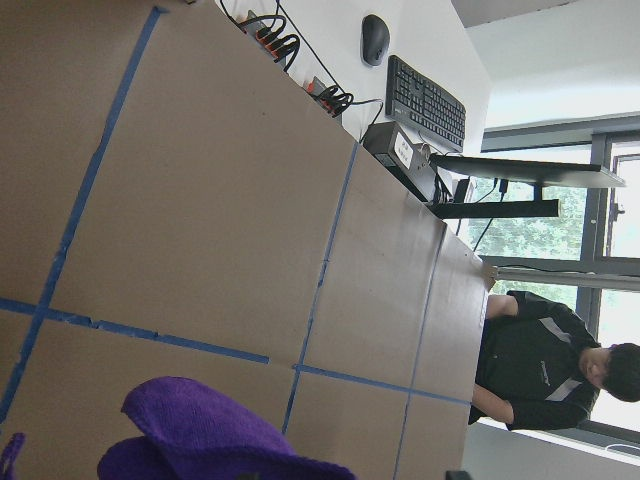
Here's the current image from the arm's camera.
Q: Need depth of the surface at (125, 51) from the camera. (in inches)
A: The surface at (125, 51) appears at a camera distance of 19.1 inches.
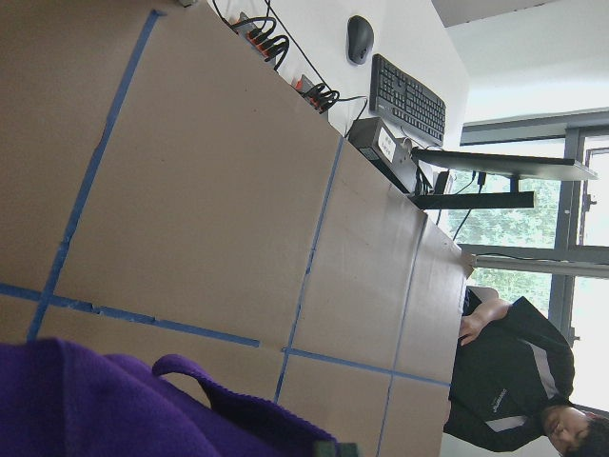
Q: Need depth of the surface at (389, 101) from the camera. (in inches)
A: The surface at (389, 101) appears at a camera distance of 44.8 inches.
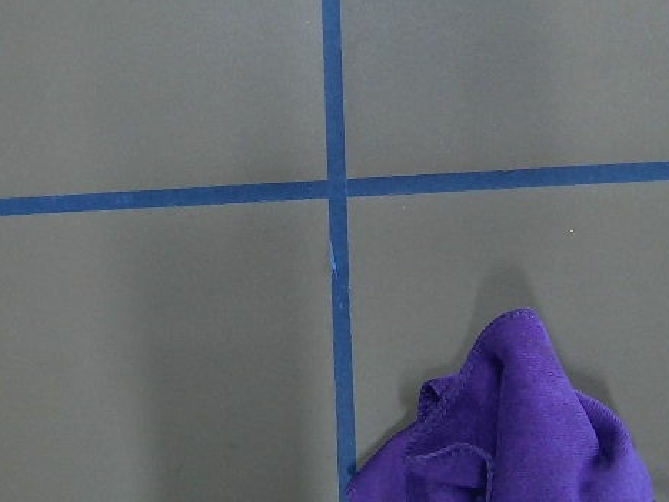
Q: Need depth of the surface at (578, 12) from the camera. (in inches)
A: The surface at (578, 12) appears at a camera distance of 14.0 inches.
